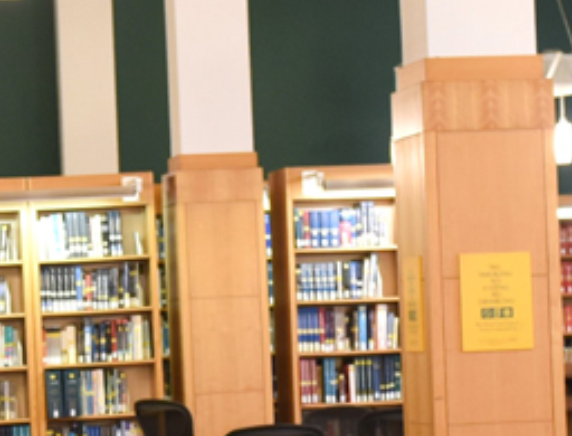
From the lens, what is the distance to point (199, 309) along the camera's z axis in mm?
10867

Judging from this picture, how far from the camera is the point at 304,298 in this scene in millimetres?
11883

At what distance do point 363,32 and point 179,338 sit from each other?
644cm

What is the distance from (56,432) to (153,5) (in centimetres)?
597

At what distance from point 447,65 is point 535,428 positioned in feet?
5.24

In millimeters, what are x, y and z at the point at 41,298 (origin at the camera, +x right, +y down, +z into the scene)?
(-1617, 535, 11377)

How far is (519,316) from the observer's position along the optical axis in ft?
24.7

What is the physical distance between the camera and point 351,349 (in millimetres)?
12069

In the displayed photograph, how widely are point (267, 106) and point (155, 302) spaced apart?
17.5 feet

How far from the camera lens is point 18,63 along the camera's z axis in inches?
630

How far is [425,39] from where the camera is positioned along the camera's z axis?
305 inches

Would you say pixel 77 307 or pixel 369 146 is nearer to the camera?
pixel 77 307

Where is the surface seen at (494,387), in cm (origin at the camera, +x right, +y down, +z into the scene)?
(88, 72, 748)

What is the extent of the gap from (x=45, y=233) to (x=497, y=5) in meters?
4.46

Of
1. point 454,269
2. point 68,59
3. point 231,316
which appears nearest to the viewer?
point 454,269

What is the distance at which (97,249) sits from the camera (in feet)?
37.6

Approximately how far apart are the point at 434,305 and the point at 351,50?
9511 millimetres

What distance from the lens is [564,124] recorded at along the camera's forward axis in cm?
1456

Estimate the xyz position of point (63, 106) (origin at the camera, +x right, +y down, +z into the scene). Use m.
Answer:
(-2.03, -1.02, 15.67)

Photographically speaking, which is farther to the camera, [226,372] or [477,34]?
[226,372]

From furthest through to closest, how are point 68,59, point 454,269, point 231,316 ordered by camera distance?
point 68,59
point 231,316
point 454,269

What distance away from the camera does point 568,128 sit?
48.4ft

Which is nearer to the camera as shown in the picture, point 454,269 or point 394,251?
point 454,269
